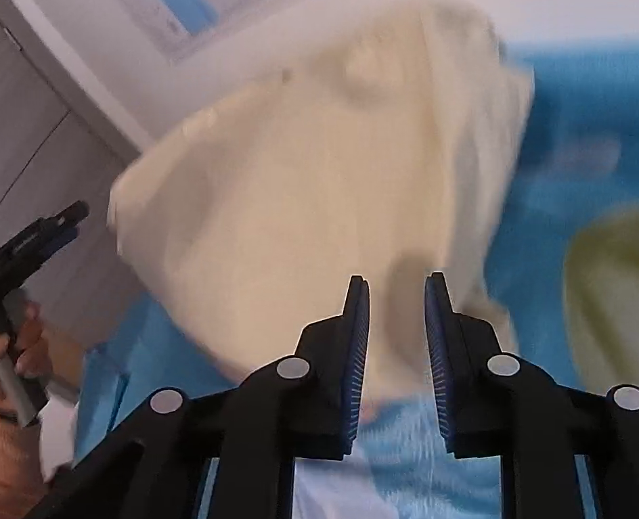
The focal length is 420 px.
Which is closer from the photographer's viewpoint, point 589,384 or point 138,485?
point 138,485

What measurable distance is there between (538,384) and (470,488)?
0.119m

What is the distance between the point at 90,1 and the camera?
57.8 cm

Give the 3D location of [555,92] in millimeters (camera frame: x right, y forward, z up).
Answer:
(140, 205, 98)

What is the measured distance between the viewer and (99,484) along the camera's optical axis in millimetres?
57

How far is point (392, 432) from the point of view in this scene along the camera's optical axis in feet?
0.646

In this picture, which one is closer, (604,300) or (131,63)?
(604,300)

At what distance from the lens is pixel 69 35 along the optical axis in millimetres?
870

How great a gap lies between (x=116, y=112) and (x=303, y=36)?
102.4 cm

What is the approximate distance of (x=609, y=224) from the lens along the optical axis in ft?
0.561

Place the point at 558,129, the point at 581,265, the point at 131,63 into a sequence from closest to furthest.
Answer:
1. the point at 581,265
2. the point at 558,129
3. the point at 131,63

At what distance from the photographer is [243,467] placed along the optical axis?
0.199 feet

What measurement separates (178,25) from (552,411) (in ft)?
1.855

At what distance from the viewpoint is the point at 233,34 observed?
0.406 metres

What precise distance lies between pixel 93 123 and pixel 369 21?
1.154 meters

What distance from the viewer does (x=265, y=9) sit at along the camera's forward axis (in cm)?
33.5

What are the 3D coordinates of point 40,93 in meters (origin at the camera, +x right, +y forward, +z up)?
(-0.876, 0.982, 0.442)

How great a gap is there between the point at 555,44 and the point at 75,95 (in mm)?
1295

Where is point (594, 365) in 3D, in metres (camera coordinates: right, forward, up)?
(0.116, 0.148, -0.052)

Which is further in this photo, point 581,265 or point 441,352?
point 581,265

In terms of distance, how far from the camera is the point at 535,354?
0.558ft

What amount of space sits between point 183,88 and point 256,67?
10.68 inches

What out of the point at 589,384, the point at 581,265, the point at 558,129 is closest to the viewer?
the point at 589,384
